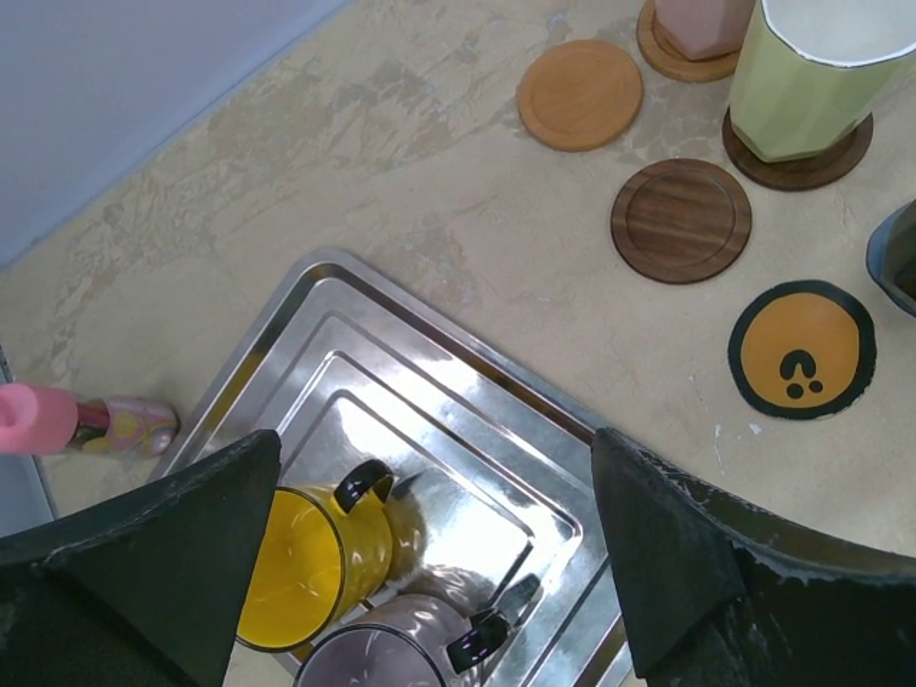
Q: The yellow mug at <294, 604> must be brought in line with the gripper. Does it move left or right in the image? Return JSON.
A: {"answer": "right"}
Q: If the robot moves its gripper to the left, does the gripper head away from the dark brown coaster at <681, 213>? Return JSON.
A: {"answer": true}
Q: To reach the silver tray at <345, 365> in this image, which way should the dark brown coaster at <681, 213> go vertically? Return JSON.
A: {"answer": "down"}
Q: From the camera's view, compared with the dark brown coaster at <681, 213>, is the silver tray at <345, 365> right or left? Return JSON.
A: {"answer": "left"}
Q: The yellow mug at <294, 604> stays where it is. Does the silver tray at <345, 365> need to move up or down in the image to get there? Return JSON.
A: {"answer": "down"}
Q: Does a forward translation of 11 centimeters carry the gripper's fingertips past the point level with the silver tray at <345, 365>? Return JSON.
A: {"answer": false}
